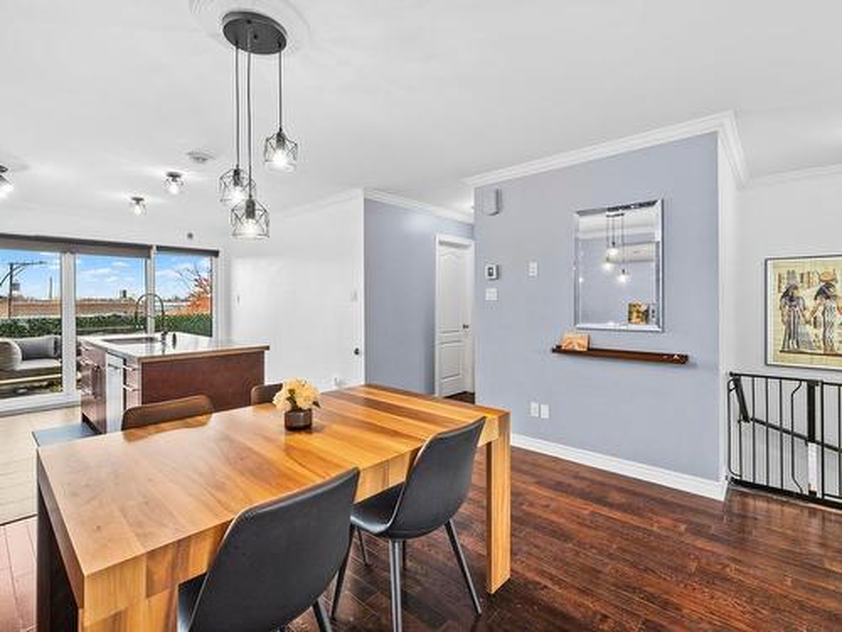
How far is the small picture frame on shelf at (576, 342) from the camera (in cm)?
345.9
